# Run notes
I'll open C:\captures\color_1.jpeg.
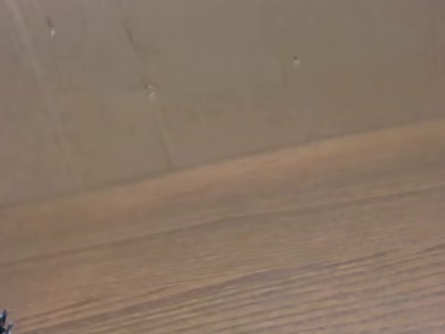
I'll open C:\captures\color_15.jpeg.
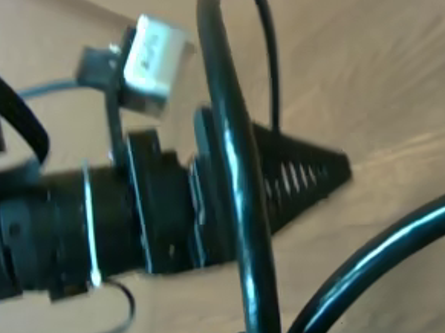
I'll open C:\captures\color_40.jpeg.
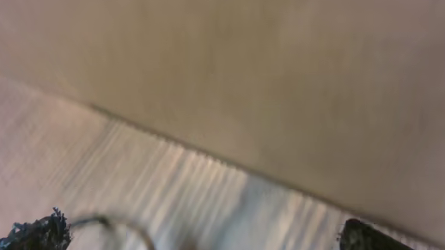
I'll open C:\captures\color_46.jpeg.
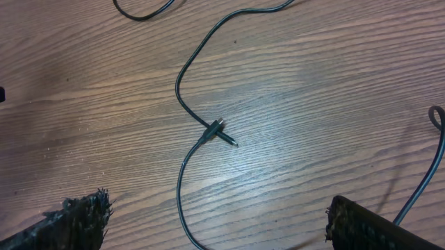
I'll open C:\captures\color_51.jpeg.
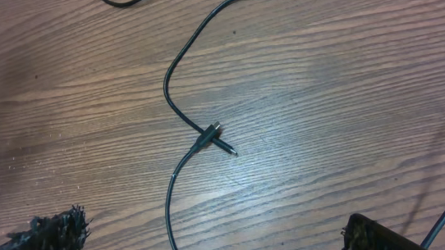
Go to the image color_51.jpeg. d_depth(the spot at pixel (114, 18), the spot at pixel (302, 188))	0.09 m
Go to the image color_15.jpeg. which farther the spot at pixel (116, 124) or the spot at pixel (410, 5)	The spot at pixel (410, 5)
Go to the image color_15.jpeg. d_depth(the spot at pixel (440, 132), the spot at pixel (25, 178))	0.19 m
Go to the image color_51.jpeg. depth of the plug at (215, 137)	0.28 m
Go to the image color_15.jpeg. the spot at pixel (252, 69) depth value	0.80 m
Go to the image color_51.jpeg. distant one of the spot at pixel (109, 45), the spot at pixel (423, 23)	The spot at pixel (109, 45)
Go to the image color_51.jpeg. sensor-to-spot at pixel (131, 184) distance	0.29 m
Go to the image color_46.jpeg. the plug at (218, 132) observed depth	0.28 m
